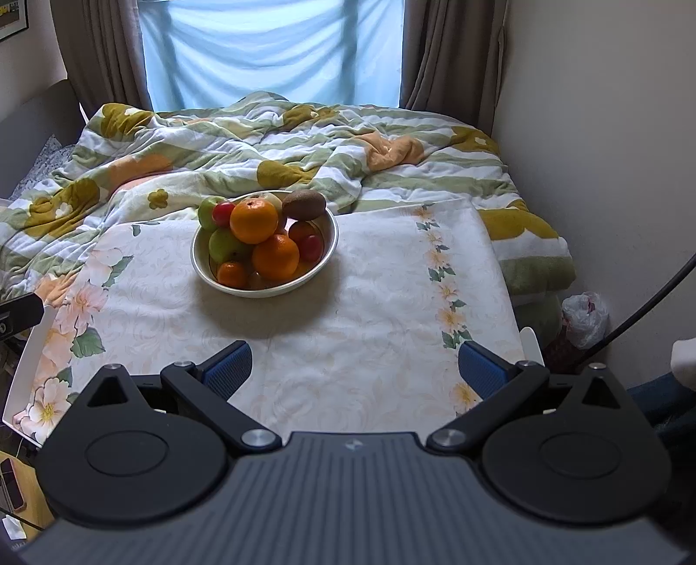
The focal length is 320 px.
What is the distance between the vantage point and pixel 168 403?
3.09 inches

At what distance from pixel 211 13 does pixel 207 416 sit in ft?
5.41

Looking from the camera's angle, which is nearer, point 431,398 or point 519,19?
point 431,398

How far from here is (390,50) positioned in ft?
4.06

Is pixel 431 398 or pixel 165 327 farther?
pixel 165 327

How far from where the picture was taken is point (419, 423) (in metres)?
0.28

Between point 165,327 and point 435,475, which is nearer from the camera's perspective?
point 435,475

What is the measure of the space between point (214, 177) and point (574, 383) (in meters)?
0.88

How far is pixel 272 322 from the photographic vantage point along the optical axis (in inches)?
13.72

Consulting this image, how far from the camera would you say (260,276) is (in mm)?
370

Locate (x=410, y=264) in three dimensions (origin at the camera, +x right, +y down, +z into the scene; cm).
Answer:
(7.5, -0.6, 41.3)

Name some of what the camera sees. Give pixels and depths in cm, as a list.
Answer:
- kiwi (303, 204): 39.3 cm
- top orange (253, 221): 33.9 cm
- quilt (305, 144): 98.6 cm
- bowl (264, 244): 35.8 cm

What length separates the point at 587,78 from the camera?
584 millimetres

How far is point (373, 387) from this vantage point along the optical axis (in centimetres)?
30.2

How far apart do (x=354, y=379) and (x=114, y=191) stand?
96.3 cm

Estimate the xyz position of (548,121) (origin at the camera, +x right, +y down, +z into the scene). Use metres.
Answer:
(0.631, -0.476, 0.825)

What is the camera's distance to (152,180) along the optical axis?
77.1 centimetres

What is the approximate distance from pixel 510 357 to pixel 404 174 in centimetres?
68.3
